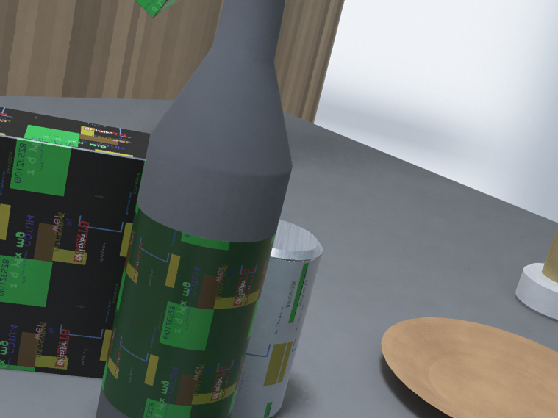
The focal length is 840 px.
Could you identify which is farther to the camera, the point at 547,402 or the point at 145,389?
the point at 547,402

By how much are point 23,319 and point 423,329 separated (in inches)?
13.46

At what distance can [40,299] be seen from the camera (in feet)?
1.72

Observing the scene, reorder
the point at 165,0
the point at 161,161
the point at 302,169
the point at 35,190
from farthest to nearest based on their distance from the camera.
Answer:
1. the point at 302,169
2. the point at 165,0
3. the point at 35,190
4. the point at 161,161

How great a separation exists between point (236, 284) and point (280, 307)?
9.2cm

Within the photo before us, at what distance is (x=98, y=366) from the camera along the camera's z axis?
0.55 metres

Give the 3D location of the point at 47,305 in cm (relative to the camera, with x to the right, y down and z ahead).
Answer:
(-14.5, 6.0, 52.7)

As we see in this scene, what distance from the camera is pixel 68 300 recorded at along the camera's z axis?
529 millimetres

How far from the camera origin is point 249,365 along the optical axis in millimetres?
524

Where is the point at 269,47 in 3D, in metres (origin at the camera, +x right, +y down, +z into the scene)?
(-0.005, -0.080, 0.413)

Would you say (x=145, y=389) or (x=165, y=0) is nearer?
(x=145, y=389)

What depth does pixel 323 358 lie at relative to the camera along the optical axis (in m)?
0.66

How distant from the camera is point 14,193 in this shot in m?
0.50

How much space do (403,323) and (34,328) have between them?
31.5cm

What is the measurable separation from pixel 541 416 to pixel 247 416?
245 millimetres

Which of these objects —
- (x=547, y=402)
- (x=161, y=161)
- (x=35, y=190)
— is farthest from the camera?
(x=547, y=402)

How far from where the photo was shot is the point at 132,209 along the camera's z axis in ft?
1.70

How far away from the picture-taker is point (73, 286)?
0.53m

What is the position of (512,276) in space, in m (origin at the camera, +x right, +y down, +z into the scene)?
(0.268, 0.077, 0.961)

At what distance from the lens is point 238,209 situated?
0.41 metres

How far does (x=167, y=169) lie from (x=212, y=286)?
6.3cm

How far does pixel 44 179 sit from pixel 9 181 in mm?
20
